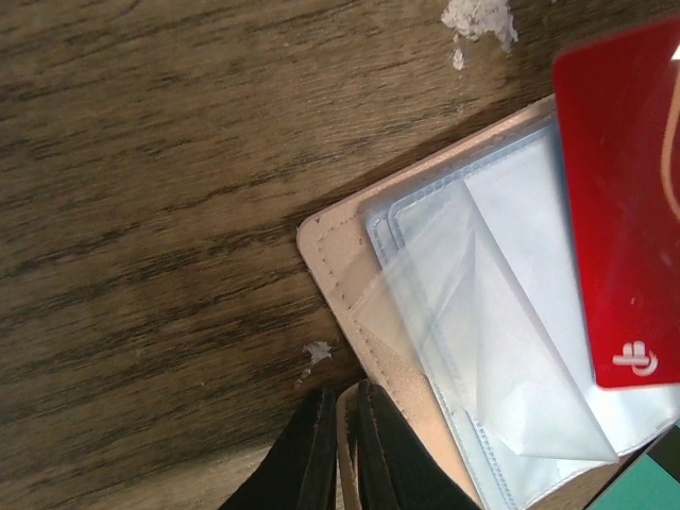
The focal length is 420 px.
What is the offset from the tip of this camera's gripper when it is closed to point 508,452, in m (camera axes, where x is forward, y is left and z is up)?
(0.012, -0.042, -0.015)

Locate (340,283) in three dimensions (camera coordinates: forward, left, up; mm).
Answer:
(88, 1, -5)

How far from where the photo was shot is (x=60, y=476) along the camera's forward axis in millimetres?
86

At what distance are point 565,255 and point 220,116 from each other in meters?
0.079

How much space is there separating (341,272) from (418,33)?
0.049 m

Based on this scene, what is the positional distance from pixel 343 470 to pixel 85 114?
0.287 ft

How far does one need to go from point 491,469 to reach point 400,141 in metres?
0.086

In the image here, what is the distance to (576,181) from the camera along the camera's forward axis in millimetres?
85

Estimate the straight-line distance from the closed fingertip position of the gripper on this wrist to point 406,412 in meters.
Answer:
0.015

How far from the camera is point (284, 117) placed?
77 mm

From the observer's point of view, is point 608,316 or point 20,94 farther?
point 608,316

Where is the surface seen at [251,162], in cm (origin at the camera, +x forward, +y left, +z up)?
(7.8, 1.8, 1.8)

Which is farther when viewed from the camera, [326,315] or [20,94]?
[326,315]

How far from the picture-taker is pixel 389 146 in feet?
0.274

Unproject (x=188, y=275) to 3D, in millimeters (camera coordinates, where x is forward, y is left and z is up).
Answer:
(81, 30, -3)

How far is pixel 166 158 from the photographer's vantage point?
7.5cm

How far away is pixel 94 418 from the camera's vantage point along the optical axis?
0.277 feet

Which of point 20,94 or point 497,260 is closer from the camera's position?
point 20,94

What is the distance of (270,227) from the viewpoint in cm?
8.2

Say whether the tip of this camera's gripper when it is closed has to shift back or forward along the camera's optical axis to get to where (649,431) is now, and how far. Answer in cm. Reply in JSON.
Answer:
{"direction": "forward", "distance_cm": 2.3}

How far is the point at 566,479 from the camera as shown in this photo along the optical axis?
0.113m

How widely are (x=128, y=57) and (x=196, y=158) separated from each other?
0.019m

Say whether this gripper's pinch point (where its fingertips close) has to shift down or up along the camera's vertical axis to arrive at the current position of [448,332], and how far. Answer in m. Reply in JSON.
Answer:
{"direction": "up", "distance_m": 0.018}

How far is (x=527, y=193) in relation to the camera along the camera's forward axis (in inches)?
3.51
